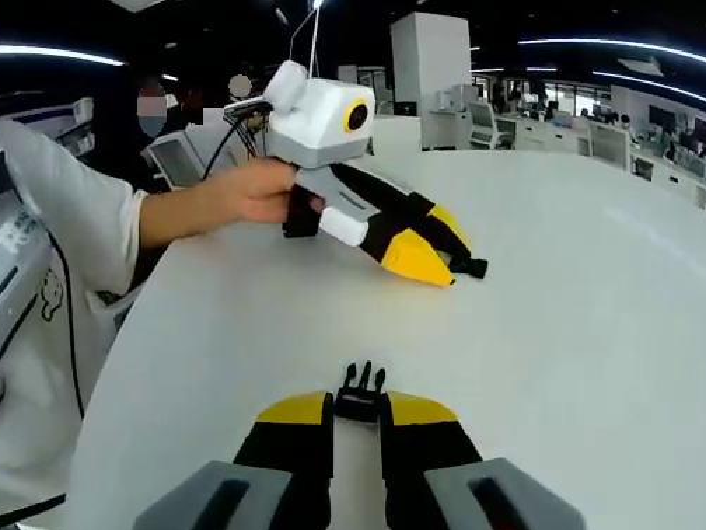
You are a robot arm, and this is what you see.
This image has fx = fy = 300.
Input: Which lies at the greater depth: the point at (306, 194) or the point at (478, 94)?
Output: The point at (478, 94).
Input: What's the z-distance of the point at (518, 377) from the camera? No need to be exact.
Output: 13 centimetres.
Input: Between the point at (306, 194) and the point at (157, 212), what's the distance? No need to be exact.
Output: 22 centimetres.
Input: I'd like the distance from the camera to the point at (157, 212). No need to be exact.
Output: 31 centimetres.
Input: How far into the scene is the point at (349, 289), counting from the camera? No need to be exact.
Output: 22 centimetres.
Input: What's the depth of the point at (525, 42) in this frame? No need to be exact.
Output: 365 centimetres.
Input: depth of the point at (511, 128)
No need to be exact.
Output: 262 centimetres.
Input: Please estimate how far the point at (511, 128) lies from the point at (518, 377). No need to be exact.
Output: 334 centimetres.
